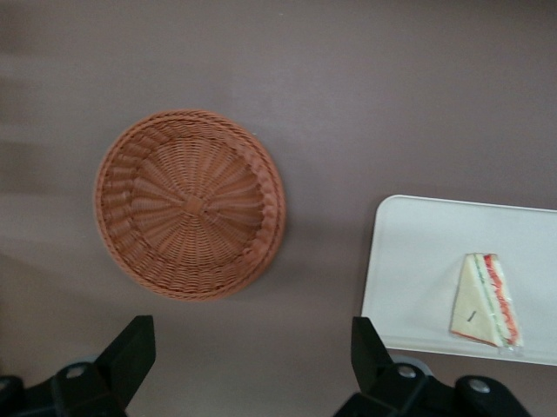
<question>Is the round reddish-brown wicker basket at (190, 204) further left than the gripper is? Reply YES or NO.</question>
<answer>YES</answer>
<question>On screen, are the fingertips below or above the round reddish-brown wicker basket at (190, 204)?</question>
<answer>below</answer>
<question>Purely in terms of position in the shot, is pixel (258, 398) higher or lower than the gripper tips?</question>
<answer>lower</answer>
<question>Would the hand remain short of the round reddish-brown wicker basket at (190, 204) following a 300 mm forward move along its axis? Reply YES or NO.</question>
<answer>YES</answer>
